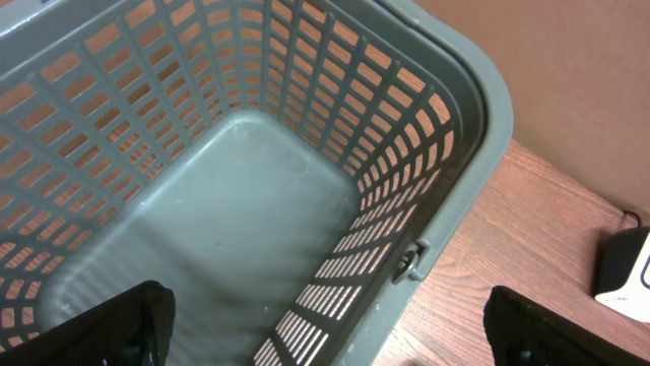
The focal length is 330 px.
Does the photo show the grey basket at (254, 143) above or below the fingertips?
In the photo, the grey basket at (254, 143) is above the fingertips.
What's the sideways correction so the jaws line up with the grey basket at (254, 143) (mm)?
I'd say 101 mm to the left.
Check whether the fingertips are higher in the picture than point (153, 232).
No.
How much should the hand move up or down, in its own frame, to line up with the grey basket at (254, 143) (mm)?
Shift 82 mm down.
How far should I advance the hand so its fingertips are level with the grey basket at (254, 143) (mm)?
371 mm more.
